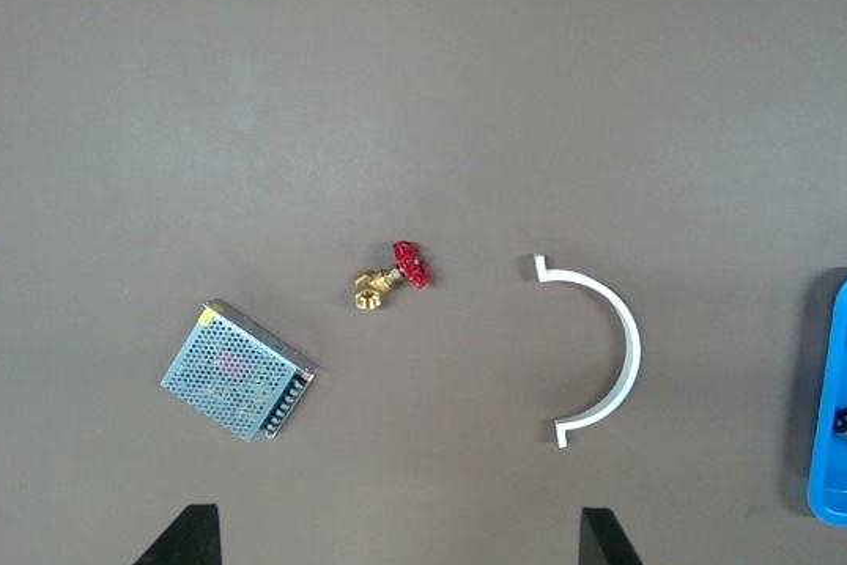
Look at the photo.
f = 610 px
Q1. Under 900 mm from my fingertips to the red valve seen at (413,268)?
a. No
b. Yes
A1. b

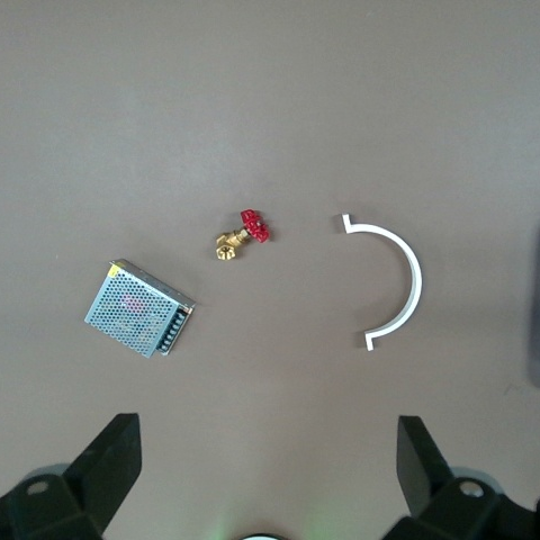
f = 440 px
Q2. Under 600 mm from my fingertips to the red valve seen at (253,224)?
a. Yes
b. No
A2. a

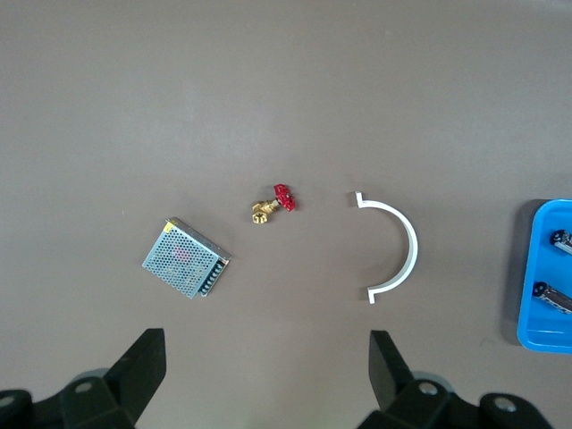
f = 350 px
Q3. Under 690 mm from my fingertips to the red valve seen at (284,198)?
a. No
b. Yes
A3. b

